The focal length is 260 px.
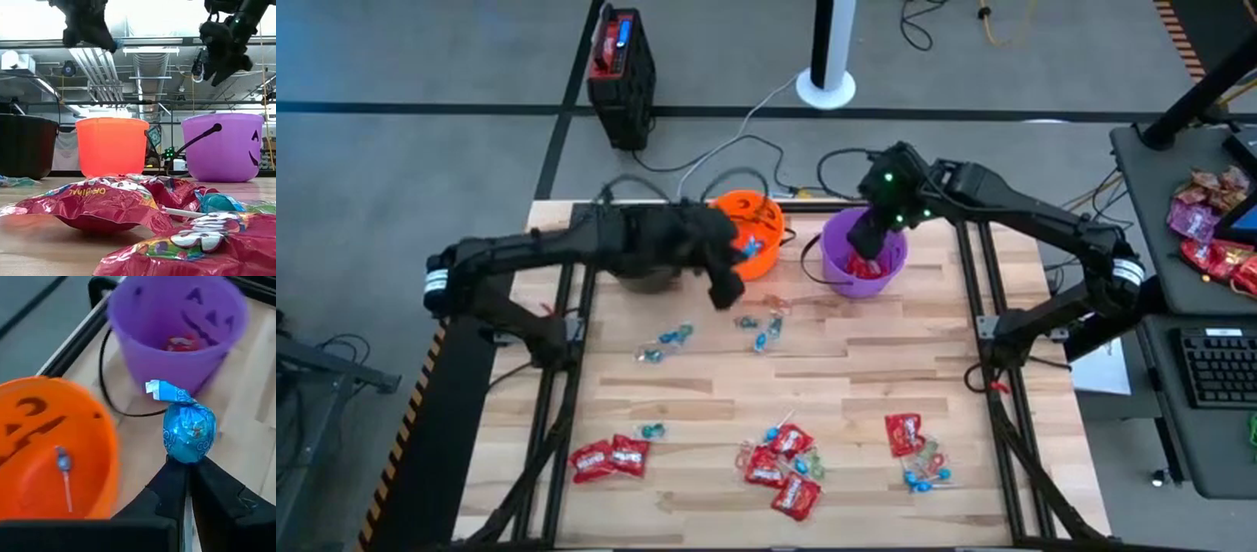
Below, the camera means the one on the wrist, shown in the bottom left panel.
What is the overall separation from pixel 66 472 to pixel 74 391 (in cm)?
13.5

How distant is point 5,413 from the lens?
309 mm

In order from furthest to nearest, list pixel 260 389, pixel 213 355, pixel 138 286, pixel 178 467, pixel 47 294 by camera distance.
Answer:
1. pixel 47 294
2. pixel 260 389
3. pixel 138 286
4. pixel 213 355
5. pixel 178 467

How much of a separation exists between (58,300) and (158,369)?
174.7 centimetres

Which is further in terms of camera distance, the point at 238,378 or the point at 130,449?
the point at 238,378

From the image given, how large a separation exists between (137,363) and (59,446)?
15.8cm

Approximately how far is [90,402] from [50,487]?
15.0cm

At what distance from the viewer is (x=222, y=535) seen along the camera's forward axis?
0.062 meters

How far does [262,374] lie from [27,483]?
40.6cm

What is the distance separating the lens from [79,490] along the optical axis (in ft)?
1.153

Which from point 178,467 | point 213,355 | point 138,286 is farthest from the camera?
point 138,286

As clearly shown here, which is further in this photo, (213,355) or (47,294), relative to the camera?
(47,294)

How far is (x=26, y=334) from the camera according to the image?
5.523ft

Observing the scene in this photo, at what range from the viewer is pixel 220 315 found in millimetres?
390

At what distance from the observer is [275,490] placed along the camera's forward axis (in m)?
0.344

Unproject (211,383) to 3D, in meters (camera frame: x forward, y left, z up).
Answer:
(0.434, -0.125, 0.052)

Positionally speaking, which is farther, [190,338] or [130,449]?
[190,338]

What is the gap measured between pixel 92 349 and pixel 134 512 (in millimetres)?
447

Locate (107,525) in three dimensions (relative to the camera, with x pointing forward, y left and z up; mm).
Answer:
(35, 4, -15)

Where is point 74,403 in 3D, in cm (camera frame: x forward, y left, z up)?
(30.6, 7.2, 1.2)

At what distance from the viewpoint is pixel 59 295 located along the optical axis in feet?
6.084

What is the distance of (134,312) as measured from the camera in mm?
398

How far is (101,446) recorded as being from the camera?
333 mm
